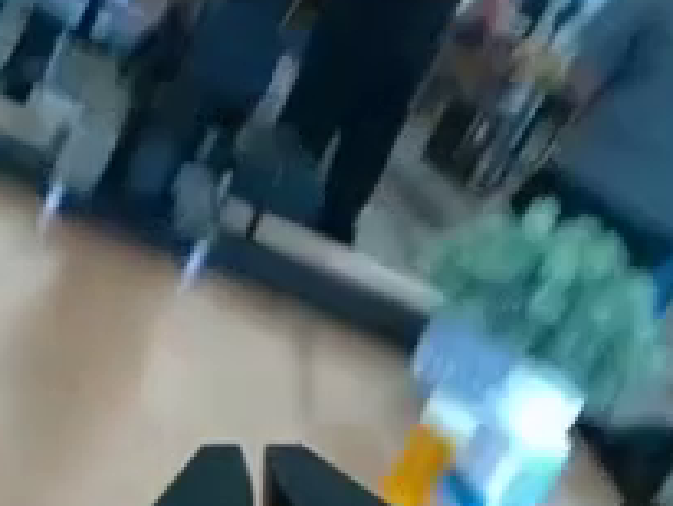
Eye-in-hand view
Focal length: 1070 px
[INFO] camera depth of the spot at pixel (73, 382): 496 millimetres
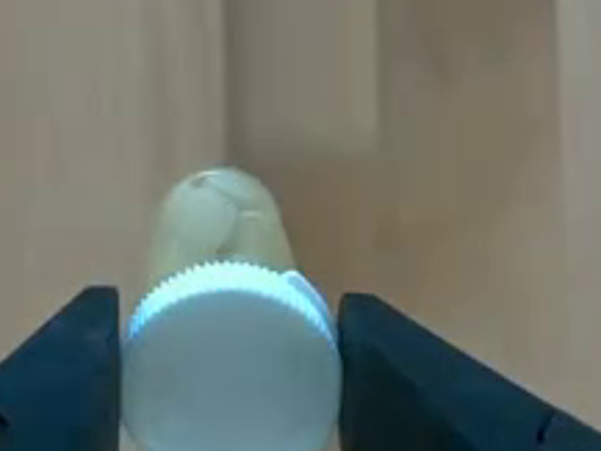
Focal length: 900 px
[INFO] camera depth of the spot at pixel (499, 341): 265 millimetres
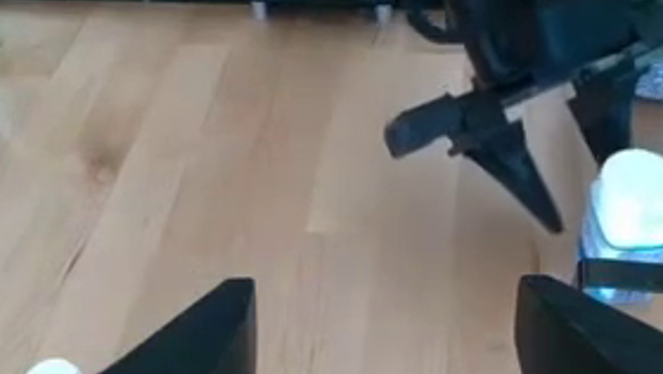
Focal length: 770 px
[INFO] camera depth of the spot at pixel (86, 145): 558 millimetres
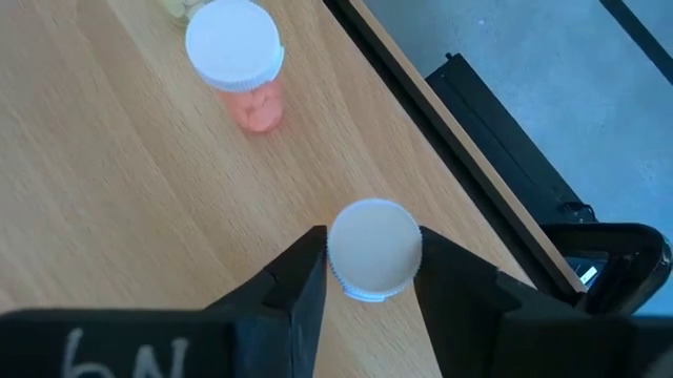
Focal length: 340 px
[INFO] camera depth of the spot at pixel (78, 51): 150 millimetres
